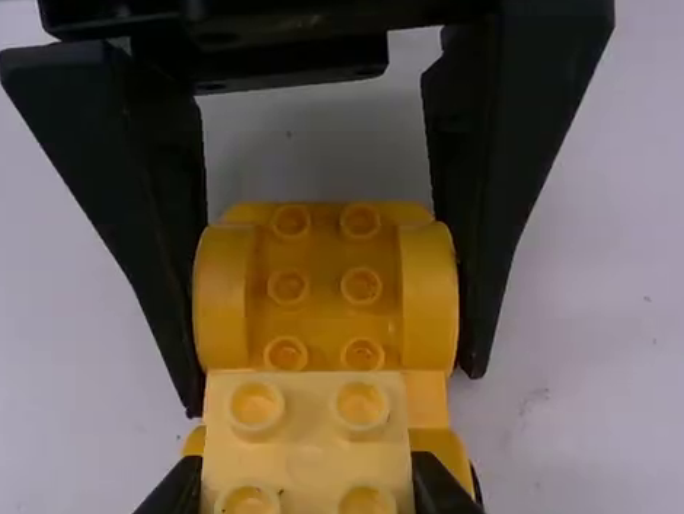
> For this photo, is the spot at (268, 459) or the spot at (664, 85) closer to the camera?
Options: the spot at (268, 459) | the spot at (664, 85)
the spot at (268, 459)
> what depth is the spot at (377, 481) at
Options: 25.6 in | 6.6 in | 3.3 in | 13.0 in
3.3 in
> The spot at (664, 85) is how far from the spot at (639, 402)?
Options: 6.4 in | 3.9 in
3.9 in
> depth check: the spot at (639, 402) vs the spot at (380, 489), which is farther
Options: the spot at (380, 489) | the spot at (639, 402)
the spot at (639, 402)
